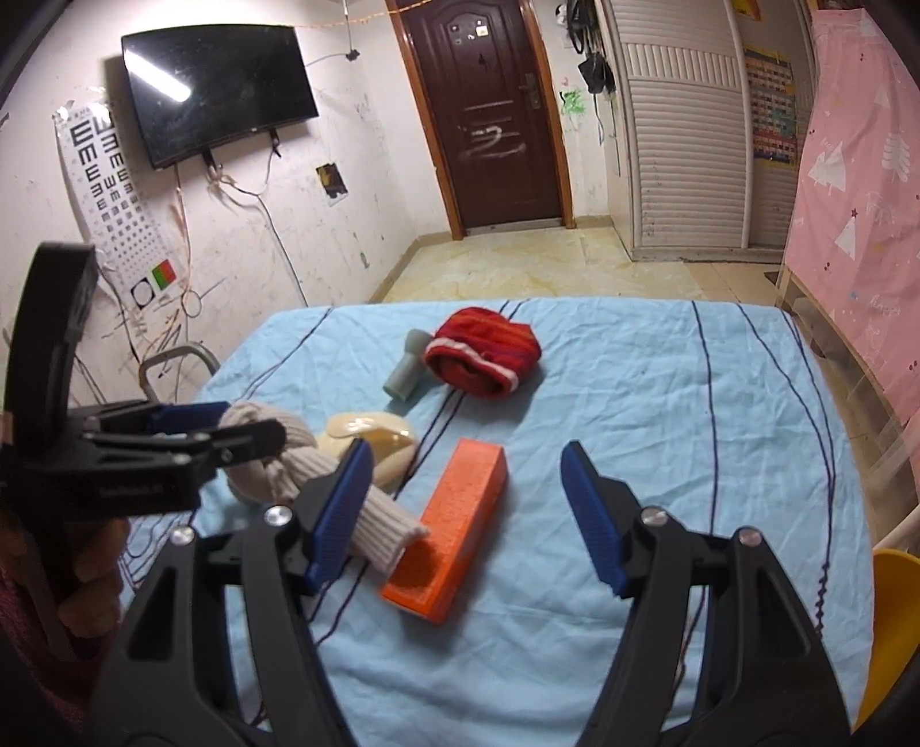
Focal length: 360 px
### The red knitted sock: how wide? A rough figure will do. Spell it out.
seven centimetres

### Looking at this photo, what's the depth of the red knitted sock? A rough figure will do. Spell it out.
twenty-two centimetres

### Estimate the distance that separates the brown door located at [489, 115] and the orange box located at [455, 529]. A rough figure will do. Spell it out.
two hundred fifty-one centimetres

